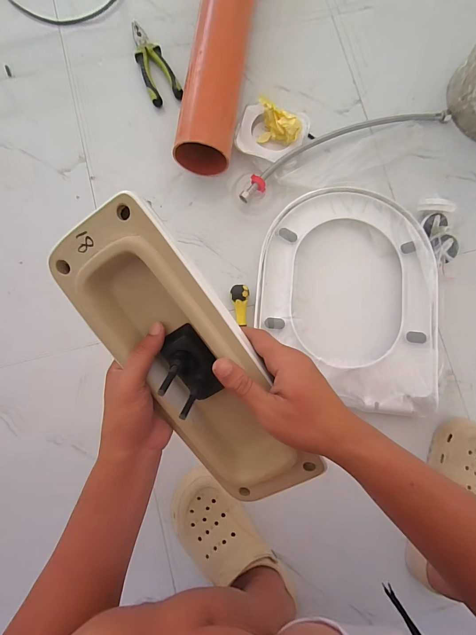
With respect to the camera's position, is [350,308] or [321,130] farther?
[321,130]

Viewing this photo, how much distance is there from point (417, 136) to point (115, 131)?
0.598 meters

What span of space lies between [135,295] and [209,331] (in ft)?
0.280

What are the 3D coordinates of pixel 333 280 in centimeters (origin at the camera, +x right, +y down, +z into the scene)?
(17.5, -6.9, 57.9)

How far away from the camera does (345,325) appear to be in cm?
55.6

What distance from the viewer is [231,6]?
57.6 cm

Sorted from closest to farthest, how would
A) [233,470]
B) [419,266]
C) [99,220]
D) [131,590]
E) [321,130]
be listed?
[99,220] → [233,470] → [131,590] → [419,266] → [321,130]

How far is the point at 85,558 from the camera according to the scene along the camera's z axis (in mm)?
285

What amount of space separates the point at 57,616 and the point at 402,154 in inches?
32.88

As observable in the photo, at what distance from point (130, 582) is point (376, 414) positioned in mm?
485

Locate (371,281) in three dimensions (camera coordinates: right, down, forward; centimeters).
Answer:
(24.5, -6.6, 57.9)

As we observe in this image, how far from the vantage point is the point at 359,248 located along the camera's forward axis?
1.947ft

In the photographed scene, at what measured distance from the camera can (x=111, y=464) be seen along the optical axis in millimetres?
293

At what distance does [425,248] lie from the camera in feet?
1.904

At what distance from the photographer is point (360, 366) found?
54.6 cm

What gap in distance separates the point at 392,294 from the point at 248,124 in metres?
0.423

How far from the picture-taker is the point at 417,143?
0.622 meters

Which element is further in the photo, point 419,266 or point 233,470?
point 419,266

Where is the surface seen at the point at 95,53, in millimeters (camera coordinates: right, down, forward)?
(-286, -528, 629)

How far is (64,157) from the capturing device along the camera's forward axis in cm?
60.3

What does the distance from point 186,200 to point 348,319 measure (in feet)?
1.259

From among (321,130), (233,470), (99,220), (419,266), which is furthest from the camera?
(321,130)

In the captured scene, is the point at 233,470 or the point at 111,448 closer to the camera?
the point at 111,448
